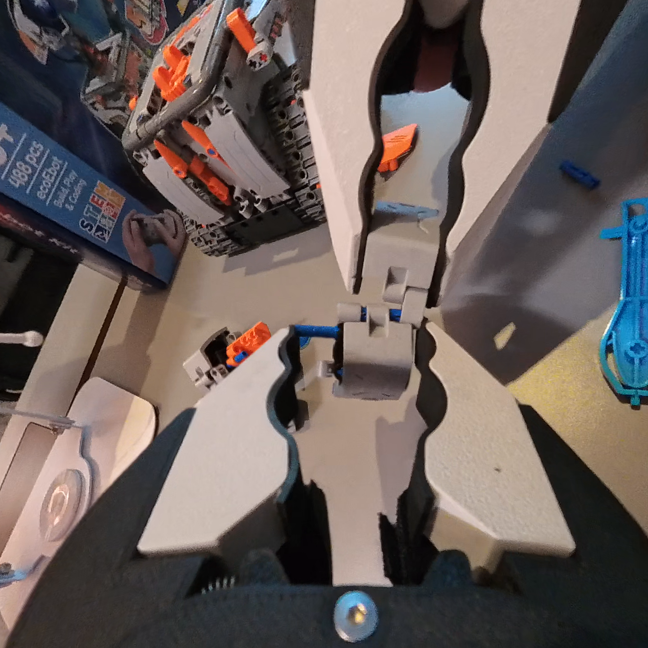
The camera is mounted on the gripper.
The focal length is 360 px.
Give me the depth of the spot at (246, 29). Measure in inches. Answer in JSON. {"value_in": 8.9}
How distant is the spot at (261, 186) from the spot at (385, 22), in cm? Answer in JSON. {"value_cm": 15.9}
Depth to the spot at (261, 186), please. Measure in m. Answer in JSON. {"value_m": 0.257}
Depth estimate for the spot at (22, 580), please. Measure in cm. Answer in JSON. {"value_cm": 34.0}
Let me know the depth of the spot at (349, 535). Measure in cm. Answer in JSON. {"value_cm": 18.1}
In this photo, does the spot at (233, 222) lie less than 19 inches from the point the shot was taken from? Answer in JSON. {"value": true}
